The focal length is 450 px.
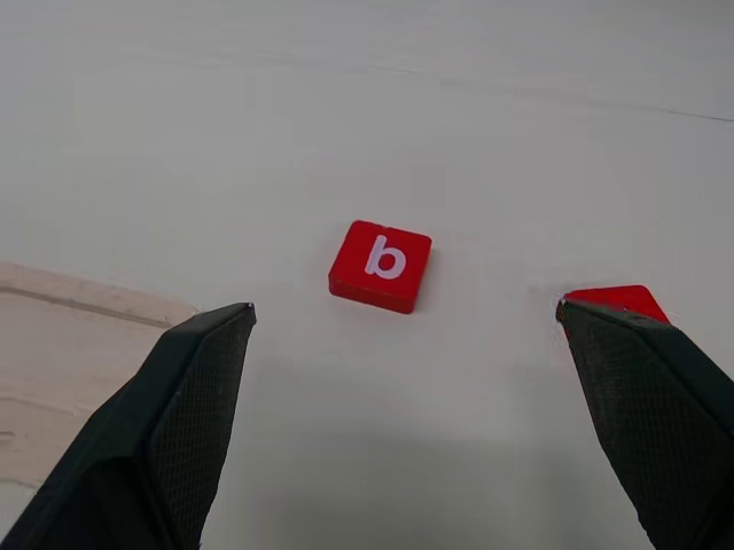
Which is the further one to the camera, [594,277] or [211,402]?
[594,277]

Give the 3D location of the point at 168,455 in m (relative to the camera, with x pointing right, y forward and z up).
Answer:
(-0.027, 0.062, -0.025)

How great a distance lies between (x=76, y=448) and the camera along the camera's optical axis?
58 millimetres

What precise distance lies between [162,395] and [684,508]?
3.01 inches

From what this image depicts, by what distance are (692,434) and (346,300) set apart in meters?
0.11

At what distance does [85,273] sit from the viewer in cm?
16.2

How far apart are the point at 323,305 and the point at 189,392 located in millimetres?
92

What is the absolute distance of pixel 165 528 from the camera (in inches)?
2.42

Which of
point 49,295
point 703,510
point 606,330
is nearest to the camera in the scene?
point 703,510

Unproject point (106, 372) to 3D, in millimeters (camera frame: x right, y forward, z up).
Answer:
(-78, 138, -30)

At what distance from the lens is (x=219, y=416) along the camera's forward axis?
80 millimetres

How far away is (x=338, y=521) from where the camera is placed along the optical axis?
97 millimetres

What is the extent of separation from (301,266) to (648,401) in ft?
0.40

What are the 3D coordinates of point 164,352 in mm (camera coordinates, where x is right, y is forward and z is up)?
(-32, 72, -12)

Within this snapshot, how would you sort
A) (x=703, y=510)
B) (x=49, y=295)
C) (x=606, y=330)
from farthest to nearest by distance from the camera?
(x=49, y=295) > (x=606, y=330) > (x=703, y=510)

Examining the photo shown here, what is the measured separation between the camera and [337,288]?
6.22 inches

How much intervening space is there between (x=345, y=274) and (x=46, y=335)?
0.10m

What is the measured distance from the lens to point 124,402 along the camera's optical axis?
0.206 ft

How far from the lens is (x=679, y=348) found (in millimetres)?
71

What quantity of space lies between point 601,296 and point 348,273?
87mm

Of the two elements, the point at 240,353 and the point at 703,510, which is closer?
the point at 703,510

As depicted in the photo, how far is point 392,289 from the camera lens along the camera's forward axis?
153mm

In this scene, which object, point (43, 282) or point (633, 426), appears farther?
point (43, 282)
